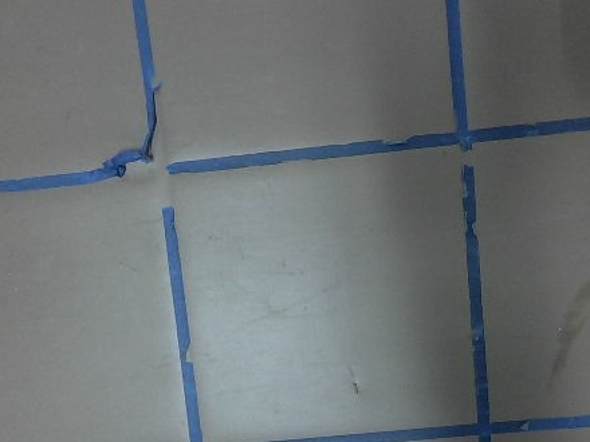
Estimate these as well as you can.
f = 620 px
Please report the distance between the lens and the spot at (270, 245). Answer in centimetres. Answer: Maybe 50.3 cm.
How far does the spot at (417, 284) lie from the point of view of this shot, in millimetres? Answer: 497 mm, roughly.
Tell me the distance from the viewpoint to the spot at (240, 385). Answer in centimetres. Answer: Close to 51.3 cm.
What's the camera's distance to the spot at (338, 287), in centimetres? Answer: 50.2 cm from the camera.
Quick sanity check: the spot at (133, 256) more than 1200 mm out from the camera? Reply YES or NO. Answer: NO.
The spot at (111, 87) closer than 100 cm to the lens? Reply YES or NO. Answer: YES.
